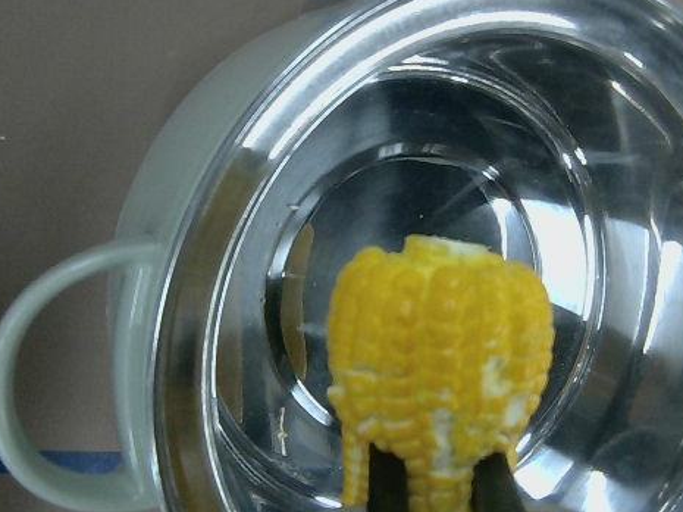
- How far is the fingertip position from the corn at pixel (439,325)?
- 4.1 centimeters
